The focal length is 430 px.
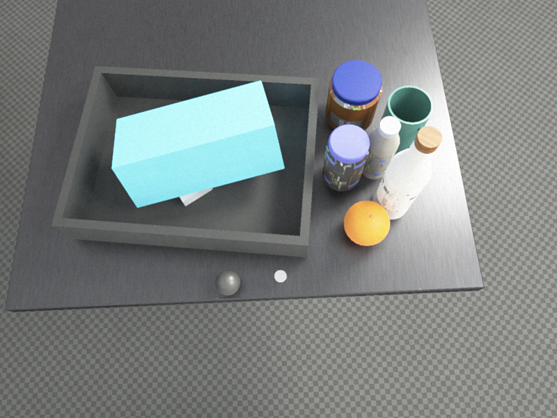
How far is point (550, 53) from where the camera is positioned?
1.85 meters

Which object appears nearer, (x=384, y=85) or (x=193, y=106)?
(x=193, y=106)

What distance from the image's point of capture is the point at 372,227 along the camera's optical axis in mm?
666

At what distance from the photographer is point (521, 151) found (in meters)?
1.70

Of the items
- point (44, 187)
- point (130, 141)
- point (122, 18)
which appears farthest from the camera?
point (122, 18)

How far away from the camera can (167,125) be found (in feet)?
2.24

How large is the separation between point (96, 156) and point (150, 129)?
0.508 ft

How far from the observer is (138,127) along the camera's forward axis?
0.69 metres

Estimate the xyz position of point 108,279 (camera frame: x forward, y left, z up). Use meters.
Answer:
(0.717, 0.282, -0.117)

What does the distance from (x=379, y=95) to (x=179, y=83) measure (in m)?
0.35

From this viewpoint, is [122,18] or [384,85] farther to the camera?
[122,18]

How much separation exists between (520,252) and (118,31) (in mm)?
1480

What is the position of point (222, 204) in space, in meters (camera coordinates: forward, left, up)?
(0.752, 0.098, 0.008)

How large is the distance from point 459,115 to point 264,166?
1352mm

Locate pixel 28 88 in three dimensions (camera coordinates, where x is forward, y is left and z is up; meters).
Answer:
(1.876, 1.083, 0.524)

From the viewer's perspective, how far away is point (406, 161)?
580 millimetres

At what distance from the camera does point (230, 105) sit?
686 millimetres

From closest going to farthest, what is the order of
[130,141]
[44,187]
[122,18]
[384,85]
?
[130,141] → [44,187] → [384,85] → [122,18]

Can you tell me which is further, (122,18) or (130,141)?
(122,18)

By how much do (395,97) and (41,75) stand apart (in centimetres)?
175.3

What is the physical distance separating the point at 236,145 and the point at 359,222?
0.22 metres

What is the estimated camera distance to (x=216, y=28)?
2.911 ft

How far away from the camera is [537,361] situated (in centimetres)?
144.2
